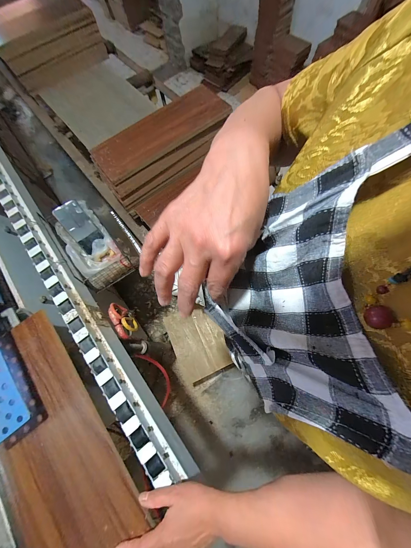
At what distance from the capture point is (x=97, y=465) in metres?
0.341

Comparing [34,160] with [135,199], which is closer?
[135,199]

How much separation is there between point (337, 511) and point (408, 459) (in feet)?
0.751

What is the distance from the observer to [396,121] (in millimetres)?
145

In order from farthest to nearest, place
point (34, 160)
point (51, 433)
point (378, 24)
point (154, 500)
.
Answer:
point (34, 160), point (51, 433), point (154, 500), point (378, 24)

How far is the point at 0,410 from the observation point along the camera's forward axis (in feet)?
1.070

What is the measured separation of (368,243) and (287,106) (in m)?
0.198

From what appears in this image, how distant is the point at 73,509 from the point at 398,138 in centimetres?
60.1

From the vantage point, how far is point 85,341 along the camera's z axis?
1.355ft

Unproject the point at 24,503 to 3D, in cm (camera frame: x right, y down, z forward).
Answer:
(-28.7, 36.4, 32.3)

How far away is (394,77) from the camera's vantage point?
0.155m

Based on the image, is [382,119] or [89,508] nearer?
[382,119]

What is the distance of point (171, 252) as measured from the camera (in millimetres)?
168

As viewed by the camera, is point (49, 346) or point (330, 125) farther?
point (49, 346)

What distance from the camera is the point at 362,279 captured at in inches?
6.18

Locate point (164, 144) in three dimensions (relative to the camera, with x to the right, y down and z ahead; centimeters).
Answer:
(-12.9, -41.2, 64.6)

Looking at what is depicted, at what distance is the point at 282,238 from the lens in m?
0.194

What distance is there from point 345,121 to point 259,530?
1.539 feet

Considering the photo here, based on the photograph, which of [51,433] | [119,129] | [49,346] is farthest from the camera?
[119,129]

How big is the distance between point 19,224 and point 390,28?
72.5cm

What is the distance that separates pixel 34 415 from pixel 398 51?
648mm

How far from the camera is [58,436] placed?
35.3cm

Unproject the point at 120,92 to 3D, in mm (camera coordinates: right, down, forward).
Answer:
(-433, -920, 1032)
